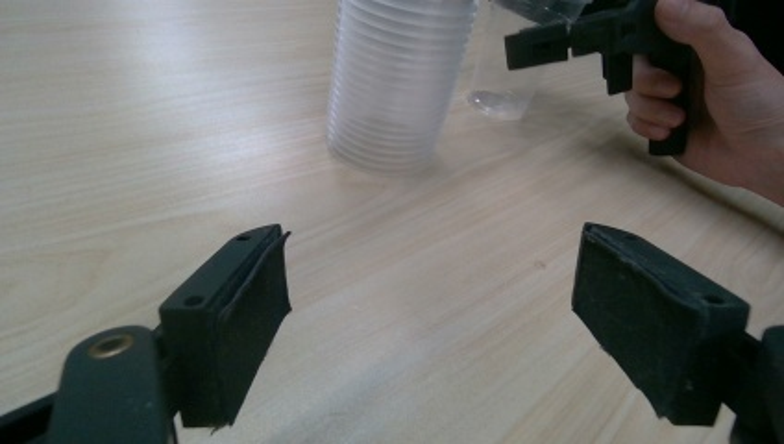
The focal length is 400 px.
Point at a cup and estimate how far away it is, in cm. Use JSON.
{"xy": [402, 37], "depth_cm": 18.6}
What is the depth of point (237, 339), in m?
0.072
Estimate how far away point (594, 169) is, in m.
0.289
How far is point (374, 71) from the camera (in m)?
0.198
